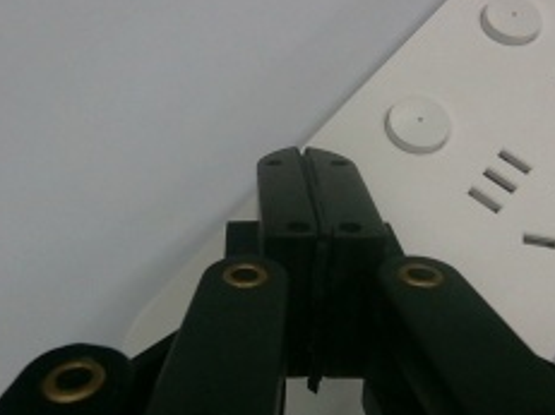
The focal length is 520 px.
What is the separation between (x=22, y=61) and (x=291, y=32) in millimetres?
90

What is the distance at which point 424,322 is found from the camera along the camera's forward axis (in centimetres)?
6.7

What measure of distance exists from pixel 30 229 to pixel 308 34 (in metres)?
0.107

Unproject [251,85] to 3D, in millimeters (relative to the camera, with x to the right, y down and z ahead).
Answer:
(-9, -39, 166)

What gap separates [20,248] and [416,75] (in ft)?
0.379

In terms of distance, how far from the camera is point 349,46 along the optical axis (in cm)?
17.3

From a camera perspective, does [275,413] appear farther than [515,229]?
No

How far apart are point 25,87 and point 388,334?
0.146 metres

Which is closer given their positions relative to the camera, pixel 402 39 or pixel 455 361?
pixel 455 361

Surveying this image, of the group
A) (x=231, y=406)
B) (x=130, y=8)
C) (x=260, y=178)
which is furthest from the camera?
(x=130, y=8)

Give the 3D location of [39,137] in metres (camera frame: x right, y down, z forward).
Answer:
(-0.073, -0.021, 0.158)

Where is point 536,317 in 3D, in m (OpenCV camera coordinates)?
(0.052, 0.022, 0.105)

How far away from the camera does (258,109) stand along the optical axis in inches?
6.39

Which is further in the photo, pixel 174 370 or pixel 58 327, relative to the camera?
pixel 58 327

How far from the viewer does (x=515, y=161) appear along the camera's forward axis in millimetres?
120

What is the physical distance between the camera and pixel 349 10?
18.0cm

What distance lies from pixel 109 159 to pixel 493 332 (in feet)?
0.400

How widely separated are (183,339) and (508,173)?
88mm

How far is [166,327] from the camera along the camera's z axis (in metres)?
0.093

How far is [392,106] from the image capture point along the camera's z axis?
0.125 metres

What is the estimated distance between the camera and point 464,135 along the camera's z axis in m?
0.123

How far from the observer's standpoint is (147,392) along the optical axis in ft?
0.214

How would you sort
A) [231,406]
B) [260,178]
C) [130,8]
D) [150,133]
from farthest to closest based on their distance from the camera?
[130,8], [150,133], [260,178], [231,406]
